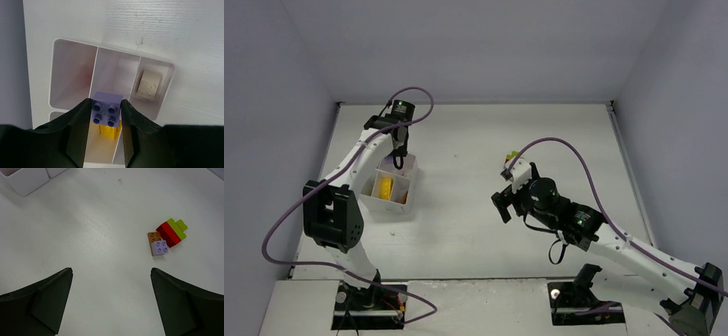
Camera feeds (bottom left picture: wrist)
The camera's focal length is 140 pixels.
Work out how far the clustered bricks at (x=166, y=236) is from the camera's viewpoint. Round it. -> 35 cm
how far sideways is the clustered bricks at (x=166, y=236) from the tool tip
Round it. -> right 14 cm
